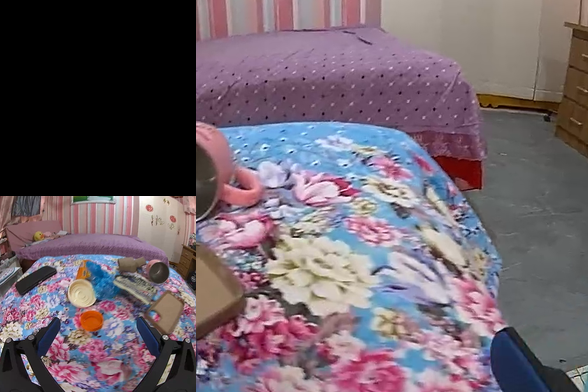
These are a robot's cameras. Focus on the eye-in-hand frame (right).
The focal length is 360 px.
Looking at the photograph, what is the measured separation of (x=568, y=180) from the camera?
5.163 ft

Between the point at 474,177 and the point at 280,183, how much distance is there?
0.861 meters

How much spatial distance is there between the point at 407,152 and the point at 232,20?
271.4 centimetres

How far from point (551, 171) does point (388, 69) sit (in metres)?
1.078

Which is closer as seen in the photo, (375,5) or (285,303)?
(285,303)

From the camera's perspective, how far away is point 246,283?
197mm

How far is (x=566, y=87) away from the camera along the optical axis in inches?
77.91

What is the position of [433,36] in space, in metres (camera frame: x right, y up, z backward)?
(0.300, 1.054, -2.214)

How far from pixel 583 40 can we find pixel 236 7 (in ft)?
8.003

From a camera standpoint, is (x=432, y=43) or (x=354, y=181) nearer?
(x=354, y=181)

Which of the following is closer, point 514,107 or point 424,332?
point 424,332

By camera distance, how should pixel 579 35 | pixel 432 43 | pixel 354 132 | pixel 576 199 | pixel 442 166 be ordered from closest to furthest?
1. pixel 354 132
2. pixel 442 166
3. pixel 576 199
4. pixel 579 35
5. pixel 432 43

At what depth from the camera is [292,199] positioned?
27.9cm

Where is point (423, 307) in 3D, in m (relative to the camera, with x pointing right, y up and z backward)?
(0.018, -0.060, -0.190)

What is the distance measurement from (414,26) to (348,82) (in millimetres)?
1505

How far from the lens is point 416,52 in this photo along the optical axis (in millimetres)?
1118

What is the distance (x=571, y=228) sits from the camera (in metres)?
1.214

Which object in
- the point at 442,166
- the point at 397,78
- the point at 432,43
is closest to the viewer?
the point at 397,78

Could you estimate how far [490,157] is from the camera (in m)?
1.698

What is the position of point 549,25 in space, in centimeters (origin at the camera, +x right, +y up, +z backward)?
(120.6, 128.0, -229.1)

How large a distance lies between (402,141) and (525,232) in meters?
0.903

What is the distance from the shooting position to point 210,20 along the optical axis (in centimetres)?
232.9

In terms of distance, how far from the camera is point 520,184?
1483mm
